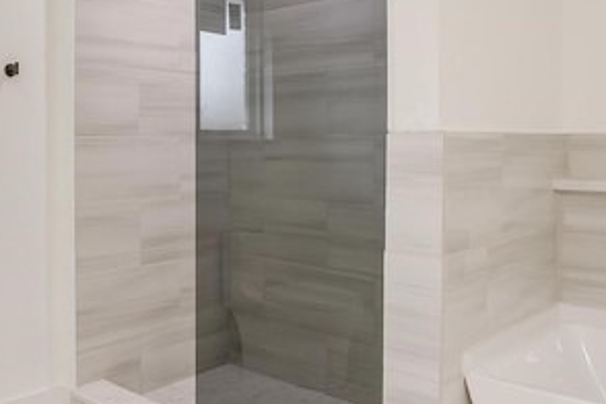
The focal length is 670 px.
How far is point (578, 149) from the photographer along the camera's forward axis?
2.57m

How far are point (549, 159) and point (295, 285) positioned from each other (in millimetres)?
1072

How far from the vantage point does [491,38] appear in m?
2.08

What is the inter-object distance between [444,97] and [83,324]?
183 centimetres

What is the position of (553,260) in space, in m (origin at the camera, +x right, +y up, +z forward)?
(0.83, -0.19, 2.55)

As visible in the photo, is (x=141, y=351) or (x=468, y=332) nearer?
(x=468, y=332)

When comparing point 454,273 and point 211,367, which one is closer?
point 454,273

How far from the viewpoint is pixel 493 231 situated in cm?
211

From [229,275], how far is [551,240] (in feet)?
4.41

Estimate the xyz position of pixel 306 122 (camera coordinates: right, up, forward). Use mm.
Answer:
(2, 325, 2778)

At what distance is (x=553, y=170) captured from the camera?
2.51 m

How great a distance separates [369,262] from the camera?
8.53 ft

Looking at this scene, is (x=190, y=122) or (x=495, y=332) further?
(x=190, y=122)

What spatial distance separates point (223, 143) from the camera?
3.05m

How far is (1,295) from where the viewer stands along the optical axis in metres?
2.60

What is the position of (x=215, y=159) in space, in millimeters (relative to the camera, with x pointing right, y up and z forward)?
(-411, 197, 3103)

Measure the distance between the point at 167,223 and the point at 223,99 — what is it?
66 centimetres

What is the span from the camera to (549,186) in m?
2.49

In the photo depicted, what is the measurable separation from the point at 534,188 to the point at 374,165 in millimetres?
508

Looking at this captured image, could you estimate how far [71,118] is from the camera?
271cm

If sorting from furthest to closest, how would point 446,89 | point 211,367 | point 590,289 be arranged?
point 211,367 → point 590,289 → point 446,89

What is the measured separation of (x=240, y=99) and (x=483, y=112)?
122cm

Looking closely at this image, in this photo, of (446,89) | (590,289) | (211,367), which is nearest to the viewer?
(446,89)
